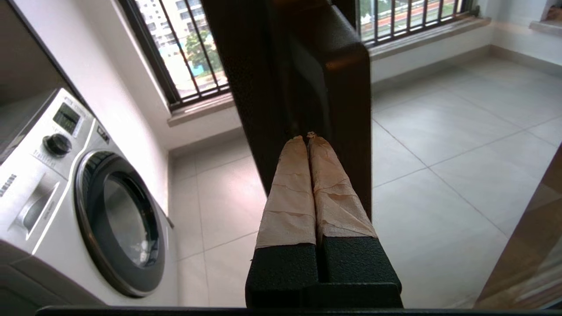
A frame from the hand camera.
In camera coordinates, the spot at (438, 25) has a depth of 2.07 m.
In this image, the depth of the spot at (536, 119) is roughly 1.58 m.
Looking through the camera, the spot at (554, 113) is about 1.58 m away.
The camera is separated from the spot at (488, 142) by 1.52 m.
